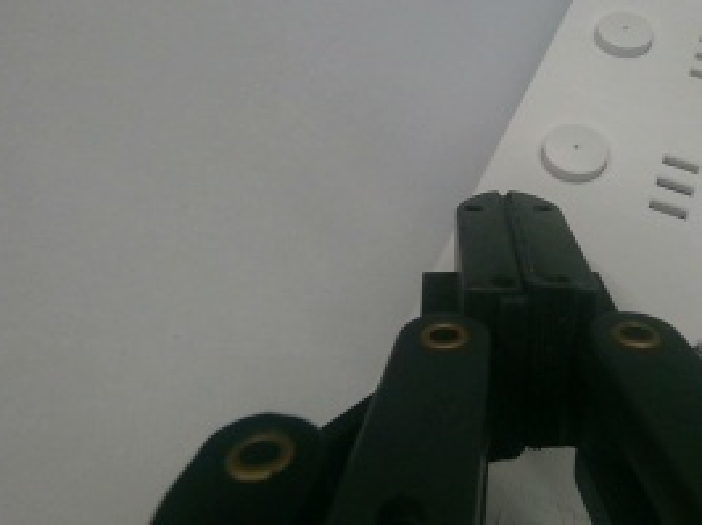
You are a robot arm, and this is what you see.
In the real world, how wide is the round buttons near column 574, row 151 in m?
0.015
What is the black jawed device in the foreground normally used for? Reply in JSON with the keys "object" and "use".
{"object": "gripper", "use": "grasping and holding objects"}
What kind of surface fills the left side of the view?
A plain, light grey surface
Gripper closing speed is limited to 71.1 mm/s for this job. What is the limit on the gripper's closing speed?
The gripper's closing speed is limited to 71.1 mm/s.
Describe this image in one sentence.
A black robotic gripper with its fingers closed is held over a plain pale surface, beside a white panel with round raised discs and short slots.
